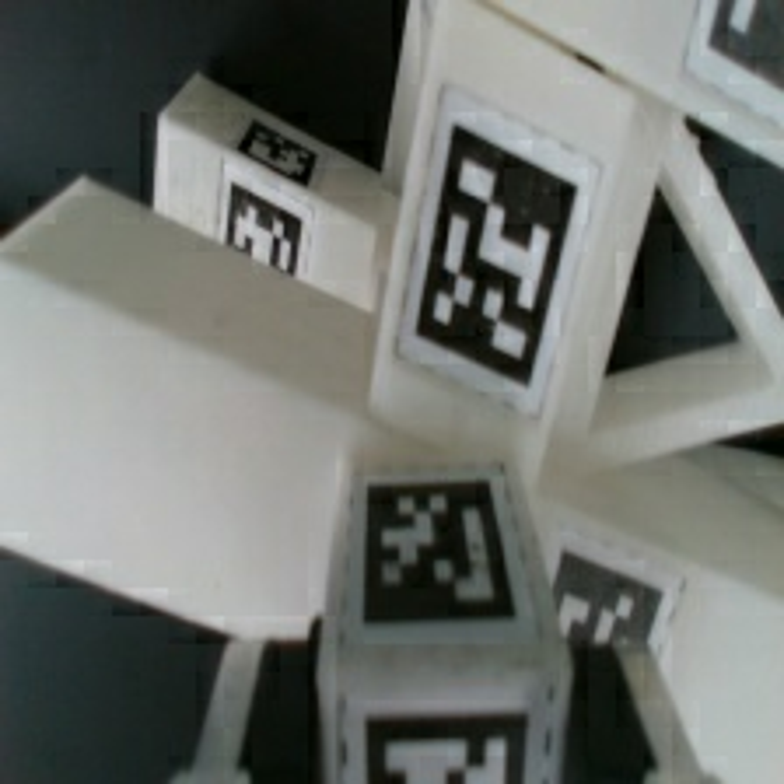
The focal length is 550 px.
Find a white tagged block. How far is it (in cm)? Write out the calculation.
Location: (442, 656)
Opposite edges: (327, 624), (554, 624)
Apparent span = 554 − 327 = 227 px
Actual span ≈ 2.7 cm
Depth = focal length × actual span / apparent span = 550 × 2.7 / 227 = 6.5 cm
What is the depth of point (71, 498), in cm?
9.5
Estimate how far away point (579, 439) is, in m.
0.102
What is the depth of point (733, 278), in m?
0.096
